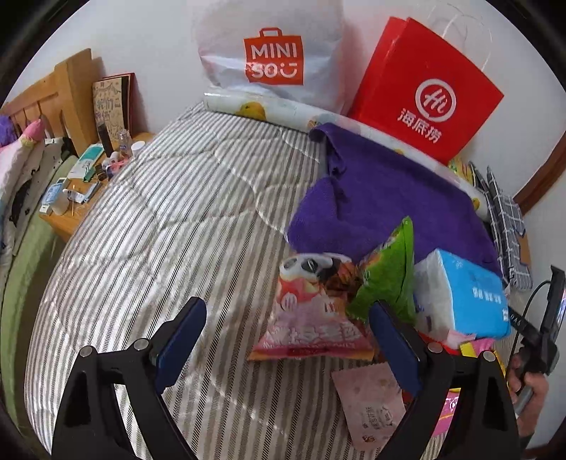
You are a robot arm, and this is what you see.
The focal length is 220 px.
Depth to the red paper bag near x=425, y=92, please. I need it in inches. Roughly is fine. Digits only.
10

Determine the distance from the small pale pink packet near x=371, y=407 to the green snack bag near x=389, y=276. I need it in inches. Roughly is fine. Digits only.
4

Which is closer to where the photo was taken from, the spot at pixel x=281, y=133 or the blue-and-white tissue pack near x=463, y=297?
blue-and-white tissue pack near x=463, y=297

